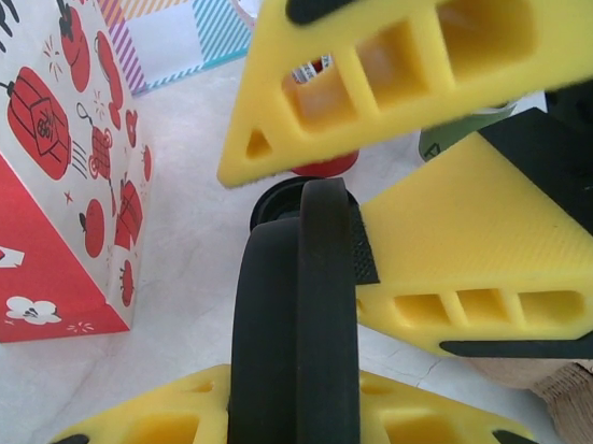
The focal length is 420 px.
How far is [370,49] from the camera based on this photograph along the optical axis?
0.205 ft

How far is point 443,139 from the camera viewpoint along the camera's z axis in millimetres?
406

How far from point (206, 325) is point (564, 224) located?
0.31m

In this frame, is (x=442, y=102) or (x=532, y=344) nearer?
(x=442, y=102)

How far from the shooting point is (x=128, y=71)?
1.793ft

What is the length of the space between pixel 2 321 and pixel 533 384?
14.68 inches

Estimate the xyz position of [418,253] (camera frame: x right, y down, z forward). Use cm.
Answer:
(2.5, 0.6, 8.8)

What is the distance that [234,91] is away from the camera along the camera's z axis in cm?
54.3

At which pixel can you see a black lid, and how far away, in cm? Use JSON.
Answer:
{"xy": [279, 199], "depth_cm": 35.7}

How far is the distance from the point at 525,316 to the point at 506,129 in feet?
0.16

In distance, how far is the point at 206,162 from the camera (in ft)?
1.53

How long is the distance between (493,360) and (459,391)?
69mm

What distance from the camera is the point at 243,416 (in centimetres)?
6.4

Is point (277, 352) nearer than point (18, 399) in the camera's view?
Yes

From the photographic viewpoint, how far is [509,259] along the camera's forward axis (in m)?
0.08

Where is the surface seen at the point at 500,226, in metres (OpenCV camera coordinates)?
(0.040, 0.001, 0.084)

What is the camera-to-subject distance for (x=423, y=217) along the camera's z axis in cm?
9.5

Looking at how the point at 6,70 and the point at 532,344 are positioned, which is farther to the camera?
the point at 6,70
